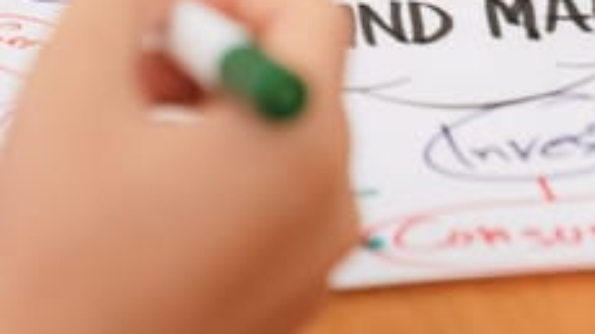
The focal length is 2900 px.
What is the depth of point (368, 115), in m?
0.944
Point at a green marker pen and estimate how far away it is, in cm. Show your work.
Position in the image: (231, 60)
Endpoints: (172, 16), (298, 110)
Apparent span = sqrt((298 - 172)**2 + (110 - 16)**2) = 157 px
Actual span ~ 4.2 cm
Distance from the camera = focal length * actual span / apparent span = 2900 * 4.2 / 157 = 77.6 cm
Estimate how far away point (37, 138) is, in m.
0.779
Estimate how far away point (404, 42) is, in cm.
97.4
